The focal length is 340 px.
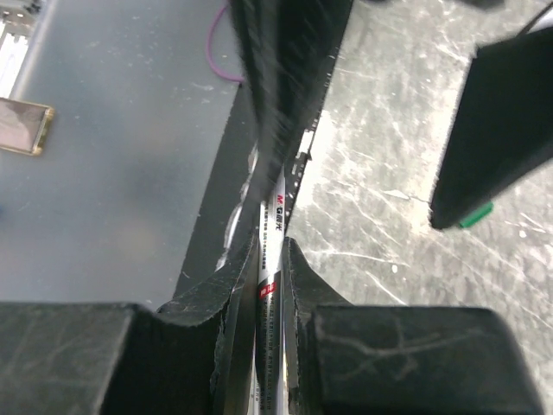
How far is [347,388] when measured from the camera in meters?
0.03

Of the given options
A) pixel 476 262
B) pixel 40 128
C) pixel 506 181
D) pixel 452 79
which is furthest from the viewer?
pixel 40 128

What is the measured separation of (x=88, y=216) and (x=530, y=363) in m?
0.57

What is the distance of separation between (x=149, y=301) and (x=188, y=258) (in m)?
0.08

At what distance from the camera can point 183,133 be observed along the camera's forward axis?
18.48 inches

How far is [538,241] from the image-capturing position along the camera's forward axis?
1.201 feet

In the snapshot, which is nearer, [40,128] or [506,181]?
[506,181]

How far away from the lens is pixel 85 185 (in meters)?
0.49

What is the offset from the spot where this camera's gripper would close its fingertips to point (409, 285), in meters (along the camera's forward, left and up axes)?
(0.235, -0.149, -0.073)

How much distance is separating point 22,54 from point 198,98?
0.34m

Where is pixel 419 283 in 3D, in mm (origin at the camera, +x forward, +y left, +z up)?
(383, -154, -88)

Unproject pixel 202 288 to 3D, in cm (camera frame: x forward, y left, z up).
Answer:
(9.4, 2.2, -2.3)

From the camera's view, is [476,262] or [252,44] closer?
[252,44]

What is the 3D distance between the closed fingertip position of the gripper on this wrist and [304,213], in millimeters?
275

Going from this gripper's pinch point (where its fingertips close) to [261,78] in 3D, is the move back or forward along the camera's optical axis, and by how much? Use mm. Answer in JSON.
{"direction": "back", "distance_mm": 58}

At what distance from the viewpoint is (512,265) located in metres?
0.37

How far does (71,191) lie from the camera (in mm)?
490

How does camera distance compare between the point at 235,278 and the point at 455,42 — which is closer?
the point at 235,278

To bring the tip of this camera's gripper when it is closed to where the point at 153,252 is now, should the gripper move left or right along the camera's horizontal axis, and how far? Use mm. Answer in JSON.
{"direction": "left", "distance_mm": 167}

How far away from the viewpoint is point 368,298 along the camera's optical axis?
39.1 cm

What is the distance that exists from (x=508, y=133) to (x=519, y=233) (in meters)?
0.32

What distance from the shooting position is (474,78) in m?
0.14

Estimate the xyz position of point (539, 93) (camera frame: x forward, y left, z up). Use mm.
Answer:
(110, -84, 37)

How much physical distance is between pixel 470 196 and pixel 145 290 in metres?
0.42

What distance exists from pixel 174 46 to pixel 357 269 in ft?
1.33

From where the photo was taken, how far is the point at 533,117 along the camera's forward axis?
111mm

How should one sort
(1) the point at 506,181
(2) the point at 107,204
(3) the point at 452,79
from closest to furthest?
(1) the point at 506,181 → (3) the point at 452,79 → (2) the point at 107,204
